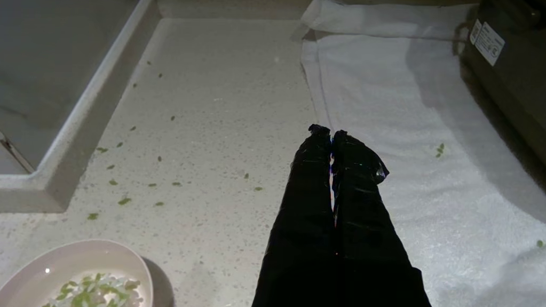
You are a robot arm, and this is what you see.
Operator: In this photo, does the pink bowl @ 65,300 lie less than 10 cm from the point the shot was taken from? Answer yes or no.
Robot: No
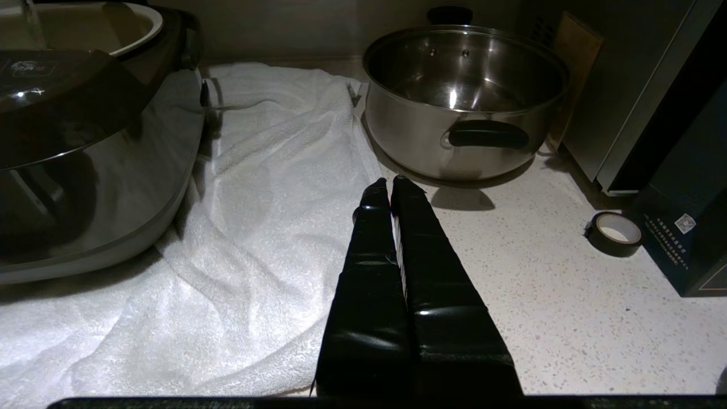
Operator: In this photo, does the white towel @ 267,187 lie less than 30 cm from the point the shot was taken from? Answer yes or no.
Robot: No
